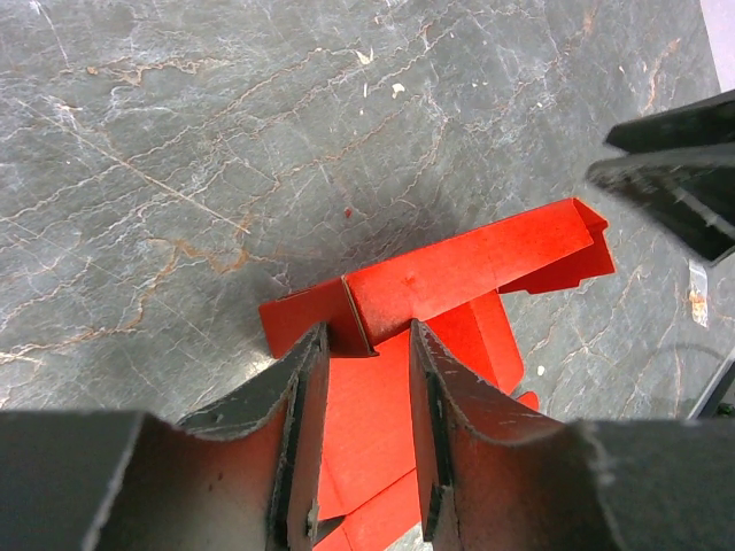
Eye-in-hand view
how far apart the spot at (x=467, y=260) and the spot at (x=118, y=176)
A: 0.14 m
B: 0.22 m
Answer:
A
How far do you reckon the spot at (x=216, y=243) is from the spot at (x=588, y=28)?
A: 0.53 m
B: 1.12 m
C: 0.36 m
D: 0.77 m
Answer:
C
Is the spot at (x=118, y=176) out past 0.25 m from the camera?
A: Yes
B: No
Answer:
B
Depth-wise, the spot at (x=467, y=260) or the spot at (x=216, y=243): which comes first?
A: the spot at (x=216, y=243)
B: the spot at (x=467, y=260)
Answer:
B
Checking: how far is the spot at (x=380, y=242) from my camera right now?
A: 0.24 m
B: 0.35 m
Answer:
A
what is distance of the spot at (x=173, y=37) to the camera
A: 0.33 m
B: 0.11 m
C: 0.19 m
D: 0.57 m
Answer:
C
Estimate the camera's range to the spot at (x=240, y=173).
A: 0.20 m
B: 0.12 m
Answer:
A
